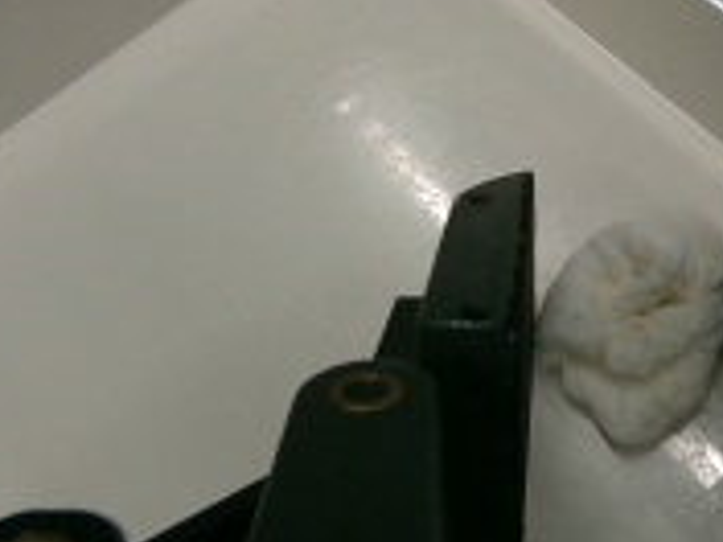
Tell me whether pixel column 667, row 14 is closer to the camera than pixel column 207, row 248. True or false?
True.
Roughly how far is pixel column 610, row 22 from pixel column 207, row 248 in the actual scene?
6.6 cm.
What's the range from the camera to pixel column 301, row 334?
12.4 cm.
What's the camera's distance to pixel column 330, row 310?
12.4 cm.
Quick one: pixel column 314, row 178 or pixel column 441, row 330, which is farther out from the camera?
Pixel column 314, row 178.
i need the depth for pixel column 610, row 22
12.3 cm.
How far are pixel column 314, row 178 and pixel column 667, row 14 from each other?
5.6 cm.
